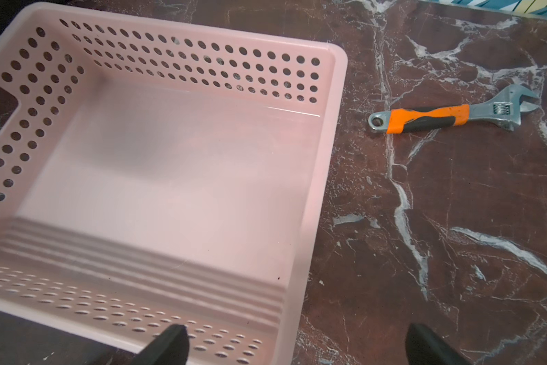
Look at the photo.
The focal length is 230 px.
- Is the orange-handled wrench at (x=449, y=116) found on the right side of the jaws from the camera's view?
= yes
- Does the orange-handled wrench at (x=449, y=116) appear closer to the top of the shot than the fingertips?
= yes
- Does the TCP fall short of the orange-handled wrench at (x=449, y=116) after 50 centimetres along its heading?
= no
